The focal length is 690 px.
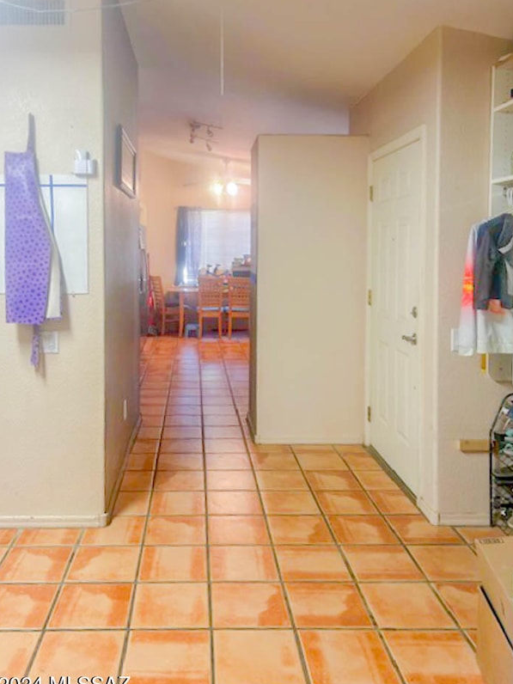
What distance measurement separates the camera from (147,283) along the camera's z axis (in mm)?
10186

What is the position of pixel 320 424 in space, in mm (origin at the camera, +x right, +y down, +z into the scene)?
(432, 550, 4631)

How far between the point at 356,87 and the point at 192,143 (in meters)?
4.32

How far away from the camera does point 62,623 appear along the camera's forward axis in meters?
2.32

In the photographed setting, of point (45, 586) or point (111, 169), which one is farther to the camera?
point (111, 169)

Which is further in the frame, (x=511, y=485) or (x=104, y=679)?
(x=511, y=485)

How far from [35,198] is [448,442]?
2161 mm

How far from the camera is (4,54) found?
9.78 ft

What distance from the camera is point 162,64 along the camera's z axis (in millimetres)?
4720

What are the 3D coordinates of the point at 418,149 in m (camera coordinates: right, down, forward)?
(0.81, -0.95, 3.45)

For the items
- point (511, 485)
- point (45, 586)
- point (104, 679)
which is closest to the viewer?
point (104, 679)

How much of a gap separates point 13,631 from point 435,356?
2.11 metres

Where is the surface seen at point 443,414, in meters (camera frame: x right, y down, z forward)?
(0.88, 0.34, 3.24)

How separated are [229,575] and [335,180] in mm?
2721

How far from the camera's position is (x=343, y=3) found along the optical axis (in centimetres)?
305

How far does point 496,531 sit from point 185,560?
144cm

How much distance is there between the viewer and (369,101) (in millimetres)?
4416

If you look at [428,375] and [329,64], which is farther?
[329,64]

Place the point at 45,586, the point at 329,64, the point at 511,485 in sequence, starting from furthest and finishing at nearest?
the point at 329,64 → the point at 511,485 → the point at 45,586

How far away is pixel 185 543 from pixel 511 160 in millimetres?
2231

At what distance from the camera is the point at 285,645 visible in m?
2.21

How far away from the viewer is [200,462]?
13.8 feet

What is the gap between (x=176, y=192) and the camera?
1115 centimetres
